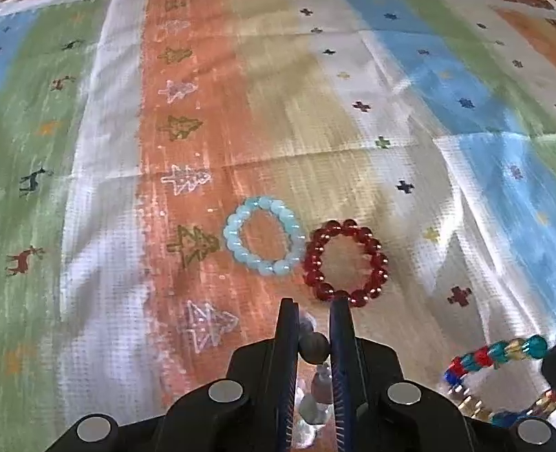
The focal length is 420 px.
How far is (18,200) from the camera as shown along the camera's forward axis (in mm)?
323

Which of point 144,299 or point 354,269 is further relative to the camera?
point 354,269

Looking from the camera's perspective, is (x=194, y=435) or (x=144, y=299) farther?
(x=144, y=299)

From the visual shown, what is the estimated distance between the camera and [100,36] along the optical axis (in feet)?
1.600

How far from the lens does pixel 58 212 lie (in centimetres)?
32.0

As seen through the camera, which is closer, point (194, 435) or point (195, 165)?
point (194, 435)

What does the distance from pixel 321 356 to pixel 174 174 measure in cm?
28.1

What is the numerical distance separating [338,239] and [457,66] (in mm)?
356

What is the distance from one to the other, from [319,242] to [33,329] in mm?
226

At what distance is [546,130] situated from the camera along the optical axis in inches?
17.78

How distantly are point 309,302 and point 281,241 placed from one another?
5.5cm

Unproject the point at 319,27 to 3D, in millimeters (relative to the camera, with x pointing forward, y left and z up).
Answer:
(536, -54, 272)

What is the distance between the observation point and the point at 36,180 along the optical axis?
13.25 inches

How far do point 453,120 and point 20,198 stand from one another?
44.8 centimetres

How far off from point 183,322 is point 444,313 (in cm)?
18.9

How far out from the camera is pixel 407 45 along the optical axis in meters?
0.533

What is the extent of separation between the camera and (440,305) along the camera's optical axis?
0.301 m

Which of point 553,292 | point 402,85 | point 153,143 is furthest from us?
point 402,85

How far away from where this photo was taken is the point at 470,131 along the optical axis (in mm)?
424

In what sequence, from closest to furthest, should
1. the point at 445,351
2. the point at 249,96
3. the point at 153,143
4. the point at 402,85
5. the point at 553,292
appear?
1. the point at 445,351
2. the point at 553,292
3. the point at 153,143
4. the point at 249,96
5. the point at 402,85

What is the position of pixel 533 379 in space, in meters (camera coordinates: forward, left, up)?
(0.253, -0.183, -0.115)

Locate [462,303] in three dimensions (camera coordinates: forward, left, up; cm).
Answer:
(30.0, -14.1, -6.1)

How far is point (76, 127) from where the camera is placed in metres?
0.385
